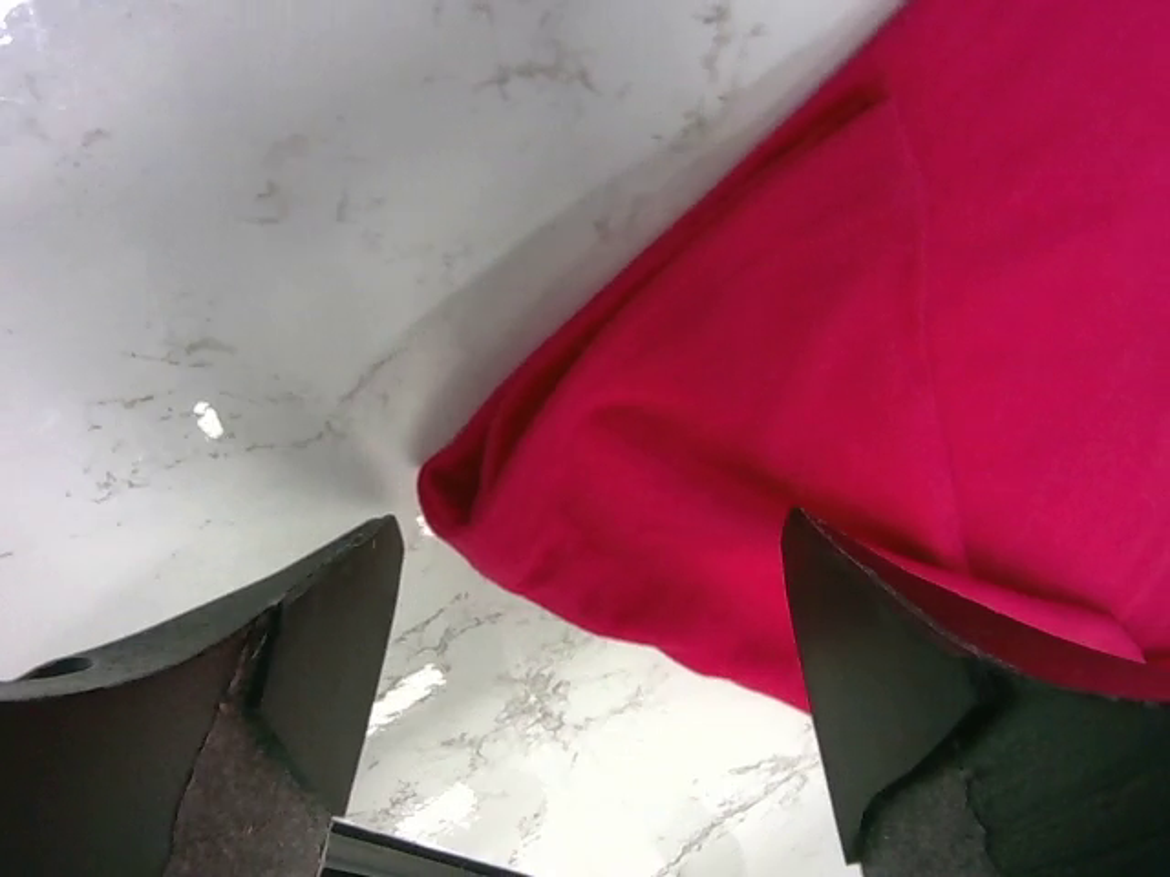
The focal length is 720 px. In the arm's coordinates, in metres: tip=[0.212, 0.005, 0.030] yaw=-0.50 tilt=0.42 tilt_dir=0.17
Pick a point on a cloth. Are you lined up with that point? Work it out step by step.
Cloth: at (900, 333)
Where the gripper would land: (568, 493)
Gap right in the picture ≈ 0.086 m
Gap up in the picture ≈ 0.023 m
Picture right, in the arm's axes = (cos(yaw), sin(yaw)) = (cos(-0.50), sin(-0.50)) = (0.878, -0.479)
Picture up, in the arm's axes = (-sin(yaw), cos(yaw)) = (0.479, 0.878)
Move = gap right · picture right + gap up · picture up = 0.086 · (0.878, -0.479) + 0.023 · (0.479, 0.878) = (0.087, -0.021) m
New position = tip + move = (0.212, 0.005) + (0.087, -0.021) = (0.299, -0.016) m
Length of the move = √(0.087² + (-0.021)²) = 0.089 m
Lined up (within 0.02 m)? 0.089 ≥ 0.02, so no
